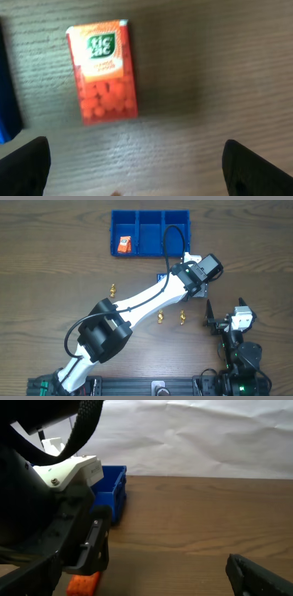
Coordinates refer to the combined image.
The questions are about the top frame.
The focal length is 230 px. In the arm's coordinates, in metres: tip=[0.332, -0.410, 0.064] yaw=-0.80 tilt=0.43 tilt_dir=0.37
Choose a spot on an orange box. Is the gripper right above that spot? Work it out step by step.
Orange box: pixel (102, 71)
Spot straight below the gripper: (119, 118)
Gap right in the image ≈ -0.012 m
Gap up in the image ≈ 0.030 m
Image right, in the arm's axes = (cos(yaw), sin(yaw)) = (cos(-0.80), sin(-0.80)) = (0.697, -0.717)
Image up, in the arm's axes = (-sin(yaw), cos(yaw)) = (0.717, 0.697)
Move = gap right × image right + gap up × image up = -0.012 × (0.697, -0.717) + 0.030 × (0.717, 0.697) = (0.013, 0.030) m
Goal = tip + move = (0.332, -0.410) + (0.013, 0.030) = (0.345, -0.380) m
Distance to move = √(0.013² + 0.030²) = 0.033 m
Lined up (within 0.02 m)? 0.033 ≥ 0.02, so no
